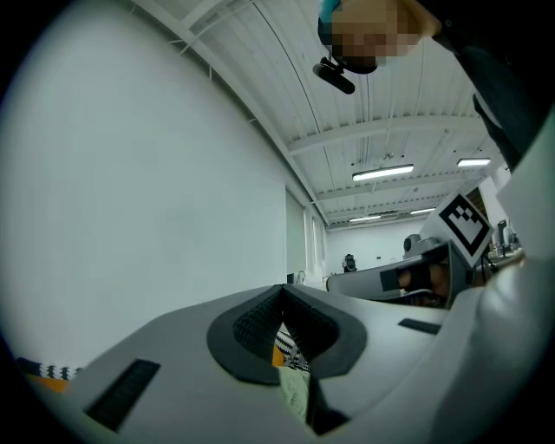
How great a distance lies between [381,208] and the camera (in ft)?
12.876

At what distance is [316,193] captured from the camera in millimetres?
3548

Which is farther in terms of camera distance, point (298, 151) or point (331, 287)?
point (298, 151)

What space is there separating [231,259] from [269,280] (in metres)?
0.565

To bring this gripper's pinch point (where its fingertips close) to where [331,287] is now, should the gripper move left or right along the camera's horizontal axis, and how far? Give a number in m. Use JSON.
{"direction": "right", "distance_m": 0.055}

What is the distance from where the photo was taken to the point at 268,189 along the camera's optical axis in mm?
1568

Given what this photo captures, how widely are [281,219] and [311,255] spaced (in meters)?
1.824

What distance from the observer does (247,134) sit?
4.234 feet

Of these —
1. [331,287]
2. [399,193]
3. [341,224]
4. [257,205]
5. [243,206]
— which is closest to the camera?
[331,287]

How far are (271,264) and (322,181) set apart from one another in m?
2.365

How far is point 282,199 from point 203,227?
131.6cm

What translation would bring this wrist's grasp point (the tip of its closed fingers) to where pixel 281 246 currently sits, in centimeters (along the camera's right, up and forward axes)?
(-0.1, -27.6, 153.5)

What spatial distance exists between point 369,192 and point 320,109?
8.054 ft

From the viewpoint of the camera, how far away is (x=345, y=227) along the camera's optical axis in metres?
4.543

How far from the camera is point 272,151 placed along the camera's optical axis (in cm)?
184.4

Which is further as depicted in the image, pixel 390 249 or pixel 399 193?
pixel 390 249

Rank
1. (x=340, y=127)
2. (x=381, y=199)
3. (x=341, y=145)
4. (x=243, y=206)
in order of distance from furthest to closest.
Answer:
(x=381, y=199), (x=341, y=145), (x=340, y=127), (x=243, y=206)

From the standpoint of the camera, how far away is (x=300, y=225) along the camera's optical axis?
10.253 ft

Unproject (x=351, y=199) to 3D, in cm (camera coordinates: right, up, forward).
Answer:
(216.9, 64.6, 370.2)

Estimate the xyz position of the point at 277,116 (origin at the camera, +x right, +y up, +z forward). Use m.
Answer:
(-0.039, 1.362, 1.438)

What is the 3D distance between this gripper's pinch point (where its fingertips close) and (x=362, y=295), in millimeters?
85

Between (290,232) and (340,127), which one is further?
(290,232)

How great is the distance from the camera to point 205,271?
69.3 centimetres

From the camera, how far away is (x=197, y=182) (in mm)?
729

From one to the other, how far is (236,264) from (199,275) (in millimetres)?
309

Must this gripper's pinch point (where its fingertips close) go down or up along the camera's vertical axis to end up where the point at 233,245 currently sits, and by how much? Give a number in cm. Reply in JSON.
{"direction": "down", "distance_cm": 13.6}

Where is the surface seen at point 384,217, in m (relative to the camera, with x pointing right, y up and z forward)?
(3.936, 0.140, 4.208)
